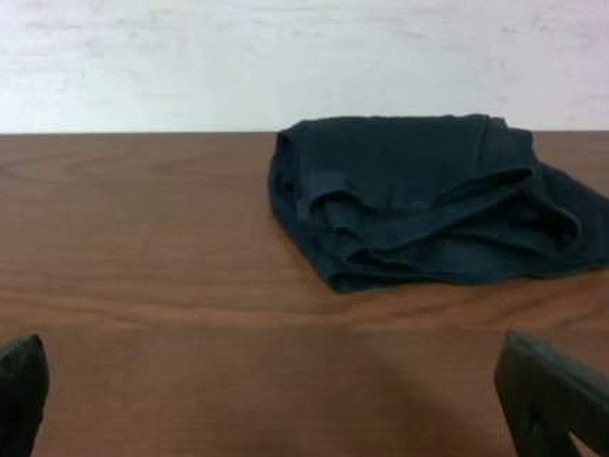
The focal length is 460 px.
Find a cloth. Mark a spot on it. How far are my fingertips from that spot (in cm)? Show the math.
Where the fingertips would meet: pixel (267, 372), depth ≈ 9.5 cm
Cloth: pixel (418, 198), depth ≈ 39.8 cm
Forward = object depth - fingertip depth = 39.8 - 9.5 = 30.3 cm
Right of the fingertips ≈ 13.1 cm
Down from the fingertips ≈ -4.0 cm
Distance = sqrt(forward^2 + right^2 + down^2) = sqrt(30.3^2 + 13.1^2 + (-4.0)^2) = 33.3 cm
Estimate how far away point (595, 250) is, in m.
0.356
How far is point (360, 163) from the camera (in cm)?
43.2
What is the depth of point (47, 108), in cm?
60.5
